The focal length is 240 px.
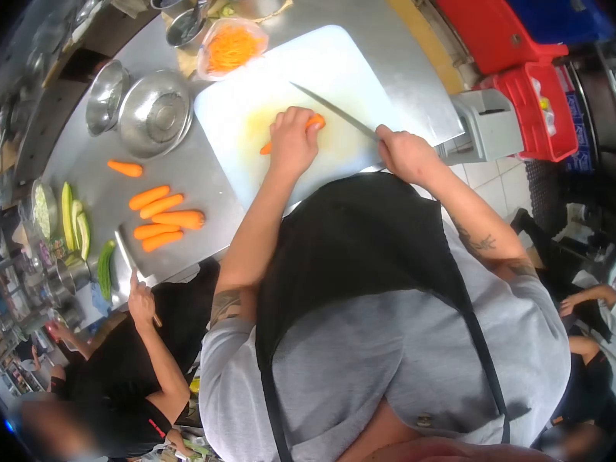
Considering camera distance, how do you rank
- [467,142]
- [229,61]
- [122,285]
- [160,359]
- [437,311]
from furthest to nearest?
1. [467,142]
2. [122,285]
3. [160,359]
4. [229,61]
5. [437,311]

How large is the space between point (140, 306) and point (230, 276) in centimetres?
42.1

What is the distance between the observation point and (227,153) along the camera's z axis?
1.583ft

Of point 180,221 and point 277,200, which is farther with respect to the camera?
point 180,221

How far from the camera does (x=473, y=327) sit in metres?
0.152

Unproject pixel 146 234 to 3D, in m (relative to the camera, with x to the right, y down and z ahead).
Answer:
(-0.455, 0.012, 0.553)

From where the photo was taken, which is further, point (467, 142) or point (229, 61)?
point (467, 142)

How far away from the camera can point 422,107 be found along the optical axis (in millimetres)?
442

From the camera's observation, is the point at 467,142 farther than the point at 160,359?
Yes

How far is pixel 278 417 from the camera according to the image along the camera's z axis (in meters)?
0.149

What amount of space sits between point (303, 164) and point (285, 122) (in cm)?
8.7

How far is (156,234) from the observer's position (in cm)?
55.3

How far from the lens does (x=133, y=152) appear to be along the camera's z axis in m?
0.486

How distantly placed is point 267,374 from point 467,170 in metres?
1.549

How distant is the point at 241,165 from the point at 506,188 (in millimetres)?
1687

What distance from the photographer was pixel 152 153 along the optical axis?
494mm

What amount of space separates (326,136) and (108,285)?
87.0cm

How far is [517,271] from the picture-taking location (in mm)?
247

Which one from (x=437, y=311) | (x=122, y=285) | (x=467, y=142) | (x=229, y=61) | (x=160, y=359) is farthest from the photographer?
(x=467, y=142)

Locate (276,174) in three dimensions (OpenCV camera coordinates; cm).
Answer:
(-5.6, -9.9, 40.4)

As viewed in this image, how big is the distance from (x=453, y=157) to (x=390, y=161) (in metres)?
0.915

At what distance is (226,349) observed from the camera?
248 millimetres

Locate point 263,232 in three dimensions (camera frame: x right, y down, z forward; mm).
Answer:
(-72, 2, 376)
